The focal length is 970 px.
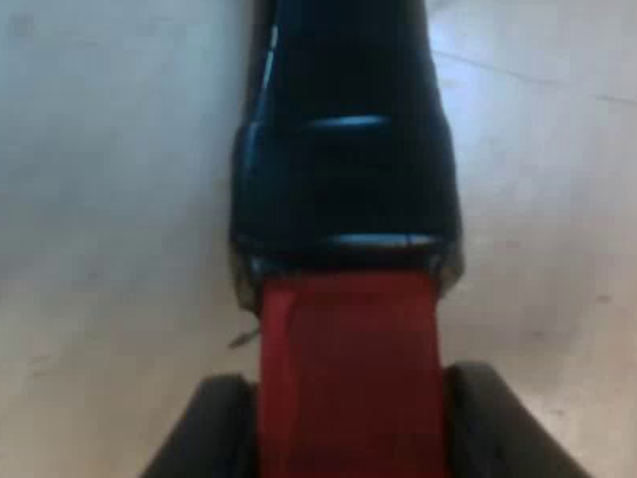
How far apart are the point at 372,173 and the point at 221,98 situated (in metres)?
0.080

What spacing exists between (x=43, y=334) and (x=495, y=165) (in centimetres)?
8.9

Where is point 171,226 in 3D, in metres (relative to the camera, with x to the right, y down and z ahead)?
(-0.027, -0.002, 0.178)

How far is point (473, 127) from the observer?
0.593 ft

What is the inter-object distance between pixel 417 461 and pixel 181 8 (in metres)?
0.107

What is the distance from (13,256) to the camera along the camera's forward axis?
176 millimetres

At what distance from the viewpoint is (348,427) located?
0.099 metres

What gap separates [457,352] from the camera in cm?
18.2

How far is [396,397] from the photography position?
10.0 centimetres

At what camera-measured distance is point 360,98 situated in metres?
0.105

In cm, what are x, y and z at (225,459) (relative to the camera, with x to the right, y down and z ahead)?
(-0.9, 2.2, 9.8)

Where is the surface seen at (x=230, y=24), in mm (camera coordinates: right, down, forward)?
(-16, -39, 177)

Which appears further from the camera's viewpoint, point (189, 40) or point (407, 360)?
point (189, 40)

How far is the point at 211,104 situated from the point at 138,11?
2.1cm

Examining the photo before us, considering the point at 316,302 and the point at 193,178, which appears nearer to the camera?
the point at 316,302

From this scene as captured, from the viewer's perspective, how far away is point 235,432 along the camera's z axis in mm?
104

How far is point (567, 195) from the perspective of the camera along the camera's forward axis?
0.598ft

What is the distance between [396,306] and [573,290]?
9.0 centimetres

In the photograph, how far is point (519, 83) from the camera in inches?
7.12

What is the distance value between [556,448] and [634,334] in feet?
0.315

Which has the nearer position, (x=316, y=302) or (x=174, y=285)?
(x=316, y=302)
